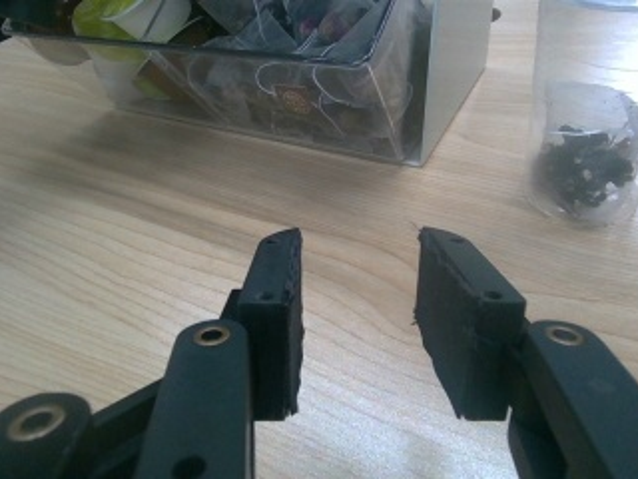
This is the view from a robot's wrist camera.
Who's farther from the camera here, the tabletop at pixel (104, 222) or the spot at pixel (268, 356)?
Of the tabletop at pixel (104, 222) and the spot at pixel (268, 356), the one with the larger depth is the tabletop at pixel (104, 222).

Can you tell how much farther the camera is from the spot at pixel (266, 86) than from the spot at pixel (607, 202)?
The front-to-back separation from the spot at pixel (607, 202) back to the spot at pixel (266, 86) is 33 mm.

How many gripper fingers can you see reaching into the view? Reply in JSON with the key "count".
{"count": 2}

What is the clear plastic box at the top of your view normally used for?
Storing and organizing small items

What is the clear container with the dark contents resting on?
It is resting on the light wooden surface.

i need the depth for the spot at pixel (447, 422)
Looking through the camera, the spot at pixel (447, 422) is about 140 mm away.

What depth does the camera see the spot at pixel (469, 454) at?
The estimated depth of the spot at pixel (469, 454) from the camera is 132 mm.

